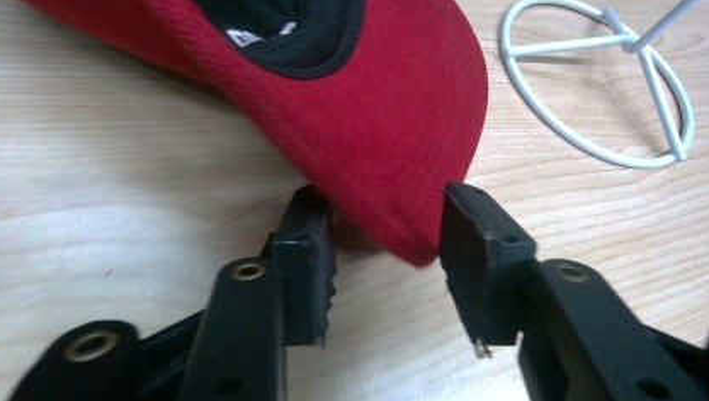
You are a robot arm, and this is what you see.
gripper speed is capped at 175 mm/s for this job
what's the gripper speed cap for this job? 175 mm/s
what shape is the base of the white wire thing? a round ring
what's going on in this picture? a black gripper has its jaws open around the edge of a red cap on a light wooden surface, with a white wire stand nearby.
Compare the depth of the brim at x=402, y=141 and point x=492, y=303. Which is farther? The brim at x=402, y=141.
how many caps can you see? there's just one cap.
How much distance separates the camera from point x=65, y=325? 10.9 centimetres.
